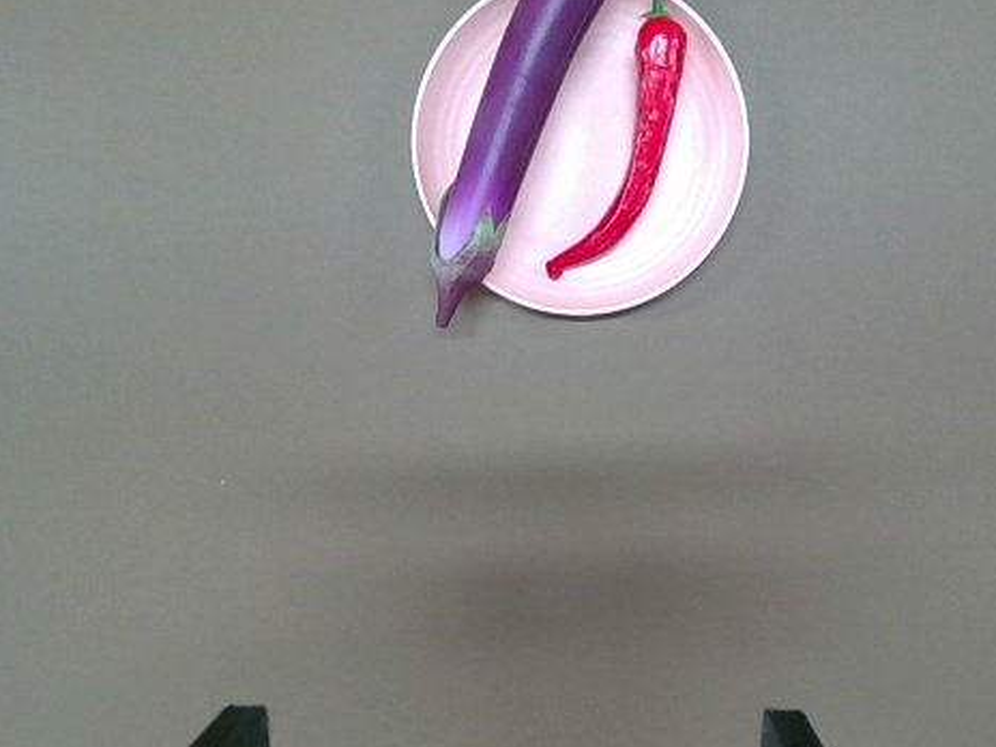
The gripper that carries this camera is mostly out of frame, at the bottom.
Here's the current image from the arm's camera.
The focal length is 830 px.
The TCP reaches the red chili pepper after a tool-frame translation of 49mm right, 183mm up and 339mm forward.
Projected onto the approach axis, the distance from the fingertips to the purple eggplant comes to 302mm.
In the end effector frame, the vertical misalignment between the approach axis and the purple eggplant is 210mm up.
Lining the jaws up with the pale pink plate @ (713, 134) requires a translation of 93mm right and 197mm up.
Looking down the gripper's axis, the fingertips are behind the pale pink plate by 342mm.
